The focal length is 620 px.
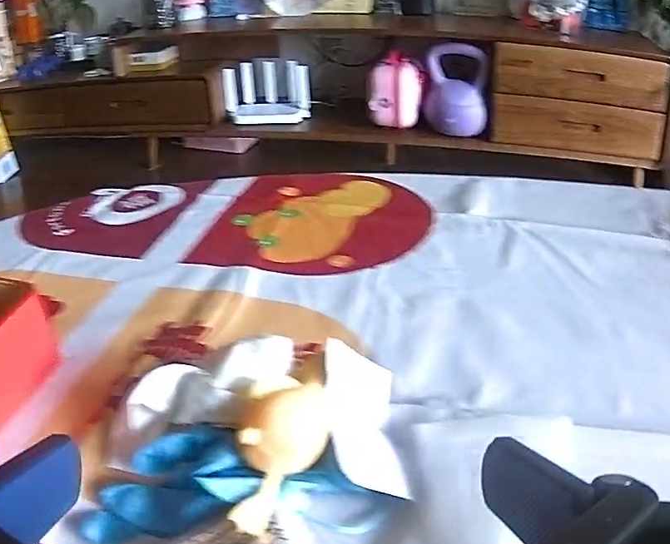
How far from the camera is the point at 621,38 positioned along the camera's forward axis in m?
1.623

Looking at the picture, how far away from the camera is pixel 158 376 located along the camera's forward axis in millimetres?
352

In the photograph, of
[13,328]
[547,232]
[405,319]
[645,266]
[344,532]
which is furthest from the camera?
[547,232]

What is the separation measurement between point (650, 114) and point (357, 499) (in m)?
1.613

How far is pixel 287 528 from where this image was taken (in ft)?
0.950

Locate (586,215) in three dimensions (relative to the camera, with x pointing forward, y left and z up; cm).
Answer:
(61.1, -26.3, 6.1)

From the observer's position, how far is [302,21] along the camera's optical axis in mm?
1804

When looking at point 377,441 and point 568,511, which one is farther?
point 377,441

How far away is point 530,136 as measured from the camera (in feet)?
5.518

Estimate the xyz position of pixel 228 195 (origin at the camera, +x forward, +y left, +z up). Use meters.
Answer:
(0.675, 0.117, 0.084)

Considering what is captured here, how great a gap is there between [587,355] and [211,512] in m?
0.286

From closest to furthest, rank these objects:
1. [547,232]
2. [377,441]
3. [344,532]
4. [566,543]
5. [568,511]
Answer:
[566,543], [568,511], [344,532], [377,441], [547,232]

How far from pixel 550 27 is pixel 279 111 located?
2.924ft

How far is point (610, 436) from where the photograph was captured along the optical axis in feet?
1.140

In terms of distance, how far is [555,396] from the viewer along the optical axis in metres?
0.390

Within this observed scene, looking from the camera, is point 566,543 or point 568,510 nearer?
point 566,543

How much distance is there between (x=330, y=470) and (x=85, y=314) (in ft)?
0.918

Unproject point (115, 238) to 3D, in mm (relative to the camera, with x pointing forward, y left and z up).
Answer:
(603, 222, 35)

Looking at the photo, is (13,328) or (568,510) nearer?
(568,510)

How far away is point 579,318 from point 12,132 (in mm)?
2219

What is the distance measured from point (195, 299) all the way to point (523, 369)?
0.868ft

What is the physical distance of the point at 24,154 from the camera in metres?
2.265

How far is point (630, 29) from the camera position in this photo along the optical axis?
1679 millimetres
